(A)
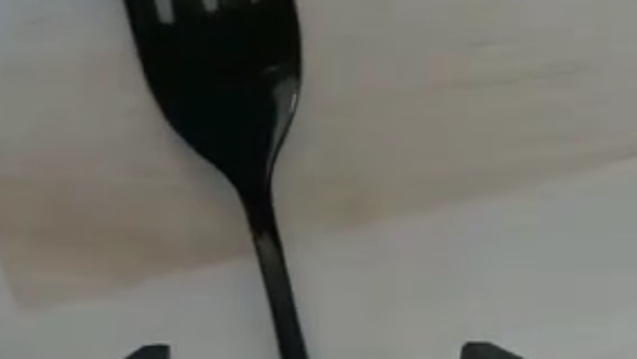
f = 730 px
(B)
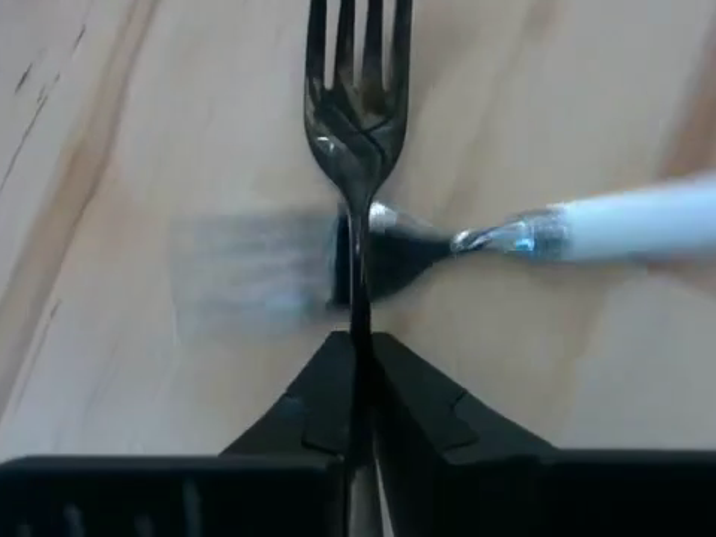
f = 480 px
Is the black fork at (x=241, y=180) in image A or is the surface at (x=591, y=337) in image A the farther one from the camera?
surface at (x=591, y=337) in image A

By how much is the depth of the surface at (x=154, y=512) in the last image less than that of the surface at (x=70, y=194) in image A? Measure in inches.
3.3

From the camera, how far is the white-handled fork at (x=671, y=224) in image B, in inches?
4.7

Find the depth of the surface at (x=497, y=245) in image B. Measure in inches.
4.6

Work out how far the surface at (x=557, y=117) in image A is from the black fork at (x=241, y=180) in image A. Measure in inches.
2.2

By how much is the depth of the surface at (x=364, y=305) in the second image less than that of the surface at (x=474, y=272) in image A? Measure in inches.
1.0

